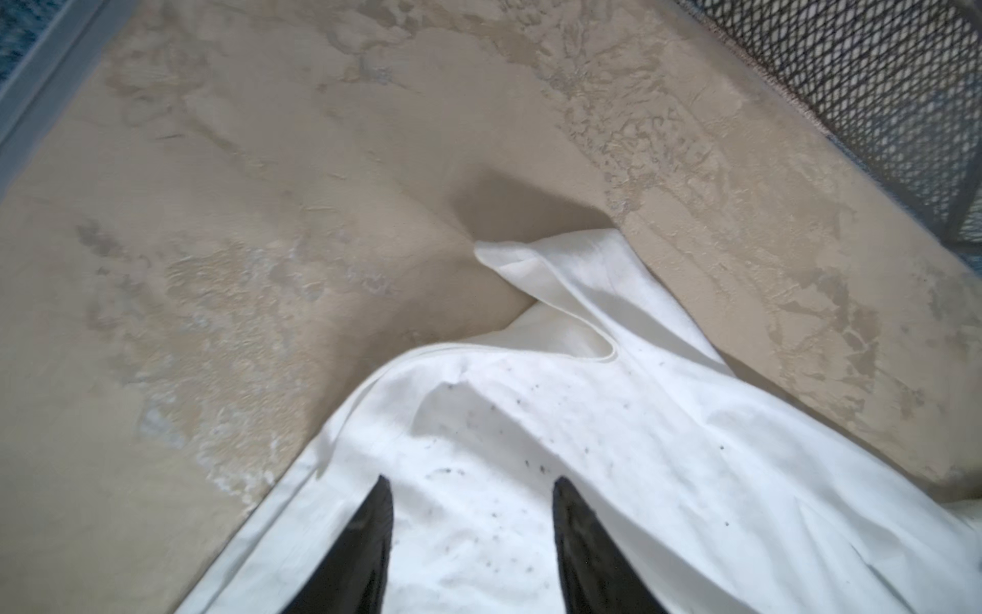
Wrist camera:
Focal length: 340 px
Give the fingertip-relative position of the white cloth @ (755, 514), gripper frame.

Your fingertips get to the white cloth @ (755, 514) if you move the hand 18 centimeters right, 13 centimeters down and 7 centimeters forward.

